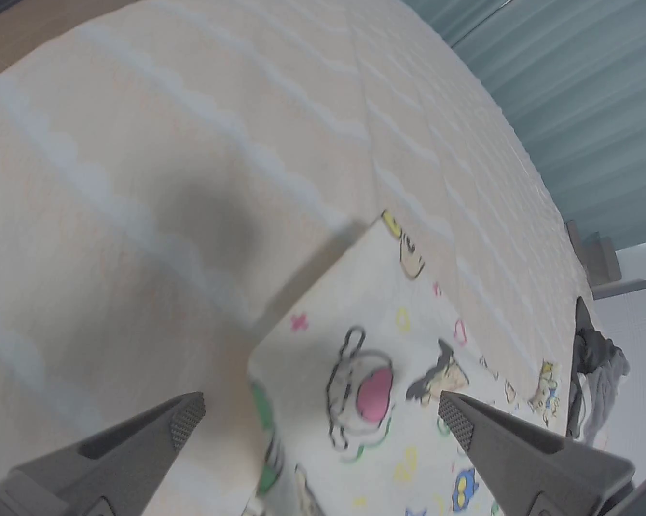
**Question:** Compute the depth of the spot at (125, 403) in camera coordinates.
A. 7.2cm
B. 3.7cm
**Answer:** A. 7.2cm

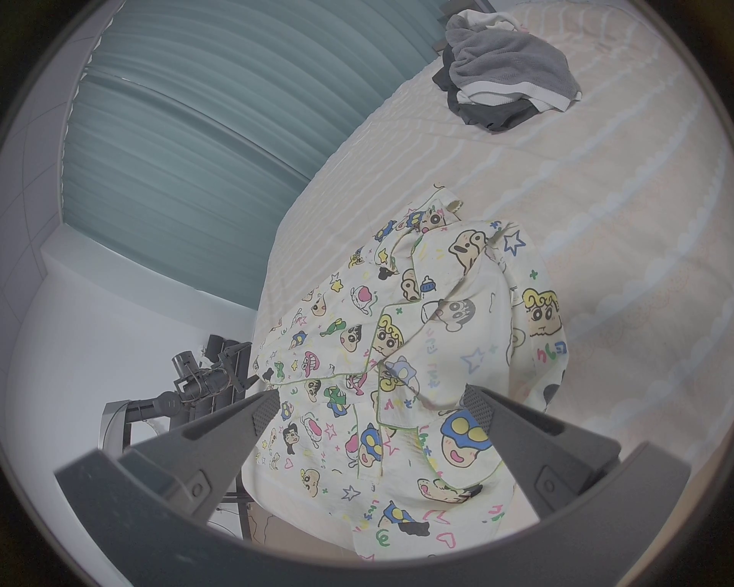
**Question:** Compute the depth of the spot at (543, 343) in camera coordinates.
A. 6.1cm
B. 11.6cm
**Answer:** B. 11.6cm

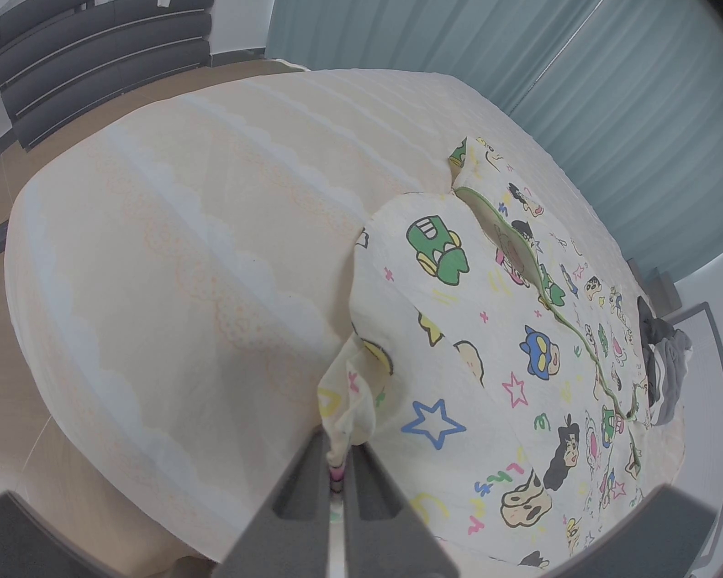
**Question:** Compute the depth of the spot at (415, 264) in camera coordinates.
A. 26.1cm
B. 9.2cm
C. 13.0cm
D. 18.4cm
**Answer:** C. 13.0cm

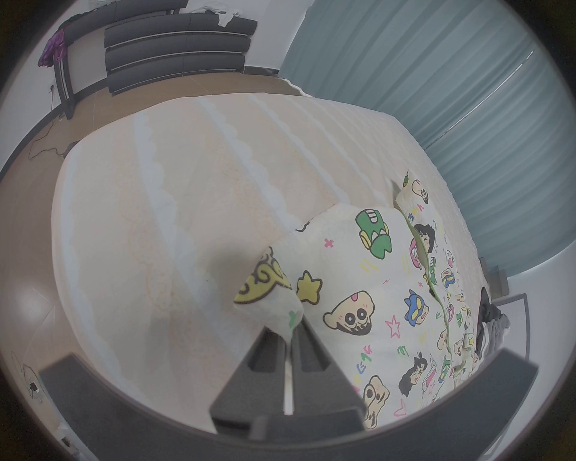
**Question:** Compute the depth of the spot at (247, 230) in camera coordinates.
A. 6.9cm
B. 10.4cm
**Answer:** B. 10.4cm

